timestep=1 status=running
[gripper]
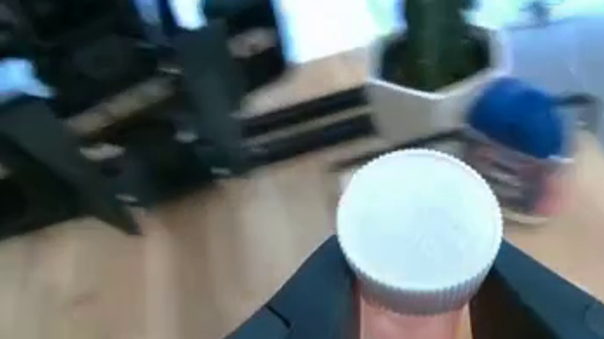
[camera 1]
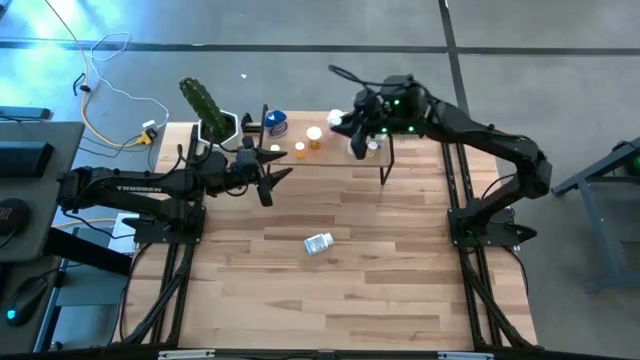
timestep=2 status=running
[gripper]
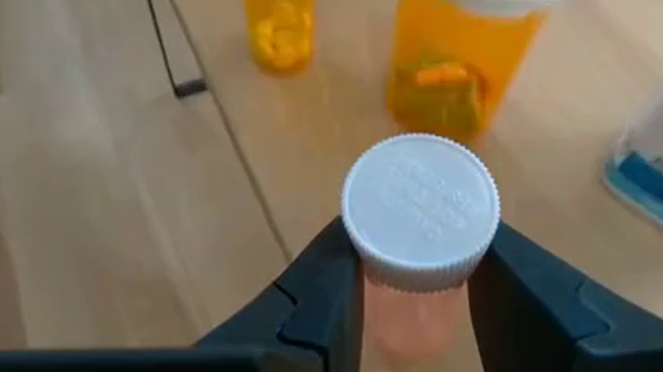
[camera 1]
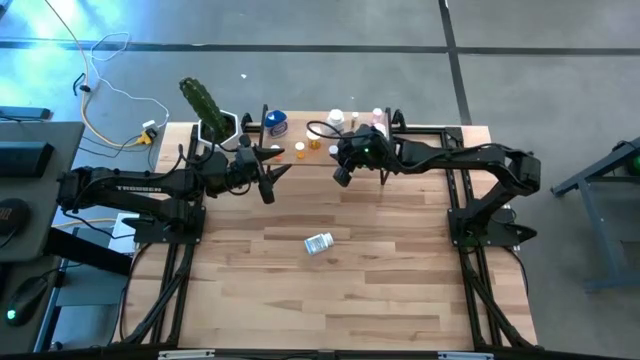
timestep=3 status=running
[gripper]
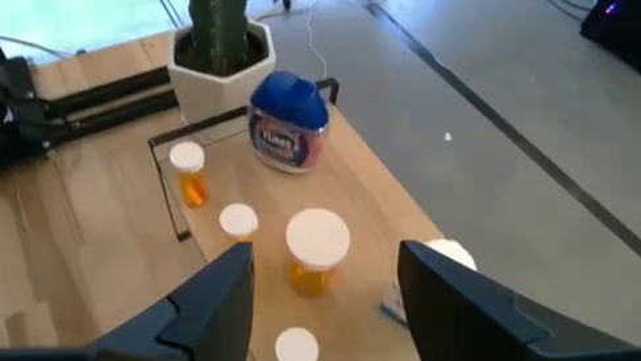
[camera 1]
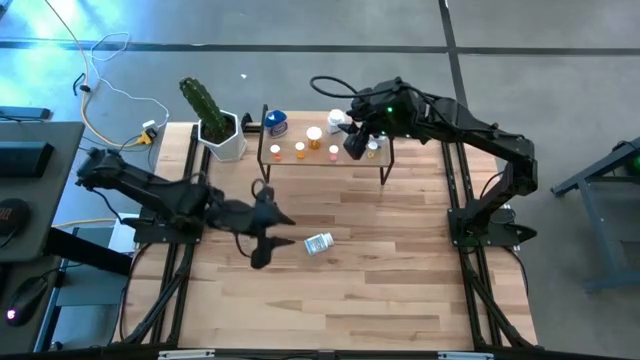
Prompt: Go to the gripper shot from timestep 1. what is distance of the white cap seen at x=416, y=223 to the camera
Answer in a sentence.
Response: Seen from the camera, the white cap seen at x=416, y=223 lies at a depth of 8.9 cm.

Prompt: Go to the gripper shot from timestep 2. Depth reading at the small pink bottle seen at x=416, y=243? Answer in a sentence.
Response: Relative to the camera, the small pink bottle seen at x=416, y=243 sits at a depth of 8.5 cm.

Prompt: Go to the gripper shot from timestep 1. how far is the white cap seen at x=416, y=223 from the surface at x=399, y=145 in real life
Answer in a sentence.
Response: A straight line from the surface at x=399, y=145 to the white cap seen at x=416, y=223 would be 48.6 cm long.

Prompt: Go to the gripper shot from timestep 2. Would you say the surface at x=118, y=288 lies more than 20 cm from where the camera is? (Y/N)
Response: Y

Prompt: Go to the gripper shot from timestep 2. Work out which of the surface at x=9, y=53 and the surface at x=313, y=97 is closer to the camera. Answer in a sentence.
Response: Of the surface at x=9, y=53 and the surface at x=313, y=97, the one in front from the camera's view is the surface at x=313, y=97.

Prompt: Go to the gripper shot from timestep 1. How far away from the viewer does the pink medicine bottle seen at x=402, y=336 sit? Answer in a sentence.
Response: The z-distance from the camera to the pink medicine bottle seen at x=402, y=336 is 11.0 cm.

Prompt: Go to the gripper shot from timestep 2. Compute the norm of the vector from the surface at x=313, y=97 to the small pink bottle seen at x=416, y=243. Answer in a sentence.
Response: As the crow flies, the surface at x=313, y=97 to the small pink bottle seen at x=416, y=243 is 10.8 cm.

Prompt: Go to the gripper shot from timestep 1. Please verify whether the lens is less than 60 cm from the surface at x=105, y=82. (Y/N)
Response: Y

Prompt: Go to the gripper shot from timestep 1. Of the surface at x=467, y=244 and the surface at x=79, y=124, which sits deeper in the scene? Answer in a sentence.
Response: For the surface at x=467, y=244 versus the surface at x=79, y=124, the deeper object is the surface at x=79, y=124.

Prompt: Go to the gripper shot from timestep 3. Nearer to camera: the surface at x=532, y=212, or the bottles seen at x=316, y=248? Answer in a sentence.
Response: Comparing the surface at x=532, y=212 with the bottles seen at x=316, y=248, the nearer to the camera is the bottles seen at x=316, y=248.

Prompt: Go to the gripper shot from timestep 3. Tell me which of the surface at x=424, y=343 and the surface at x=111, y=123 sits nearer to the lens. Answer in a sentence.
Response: Comparing how far the surface at x=424, y=343 and the surface at x=111, y=123 are from the camera, the nearer is the surface at x=424, y=343.

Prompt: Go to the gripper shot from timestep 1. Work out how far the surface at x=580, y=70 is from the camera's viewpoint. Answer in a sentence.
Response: The camera is separated from the surface at x=580, y=70 by 195.2 cm.

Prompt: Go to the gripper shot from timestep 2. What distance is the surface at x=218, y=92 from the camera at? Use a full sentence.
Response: The distance from the camera to the surface at x=218, y=92 comes out to 18.4 cm.

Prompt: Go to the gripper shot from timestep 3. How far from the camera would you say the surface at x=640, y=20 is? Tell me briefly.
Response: The camera depth at the surface at x=640, y=20 is 222.6 cm.

